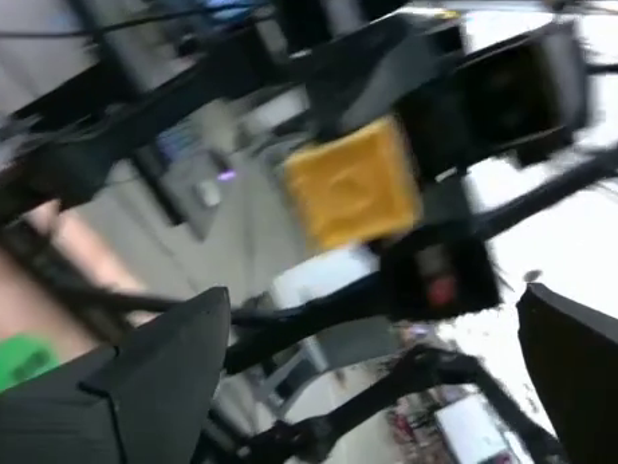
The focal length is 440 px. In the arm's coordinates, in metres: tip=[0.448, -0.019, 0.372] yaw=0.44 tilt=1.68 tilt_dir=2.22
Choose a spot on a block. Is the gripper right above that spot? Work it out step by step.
Block: at (351, 183)
Where the gripper would land: left of the picture
Offset right in the picture ≈ -0.029 m (measured parallel to the ground, though from here the point appears right of the landing spot)
Offset up in the picture ≈ 0.021 m
Picture right, in the arm's axes = (cos(yaw), sin(yaw)) = (cos(0.44), sin(0.44)) = (0.905, 0.426)
Picture up, in the arm's axes = (-sin(yaw), cos(yaw)) = (-0.426, 0.905)
Move = offset right × picture right + offset up × picture up = -0.029 × (0.905, 0.426) + 0.021 × (-0.426, 0.905) = (-0.035, 0.007) m
Goal = tip + move = (0.448, -0.019) + (-0.035, 0.007) = (0.413, -0.012) m
Distance to move = √((-0.035)² + 0.007²) = 0.036 m
Lined up (within 0.02 m)? 0.036 ≥ 0.02, so no
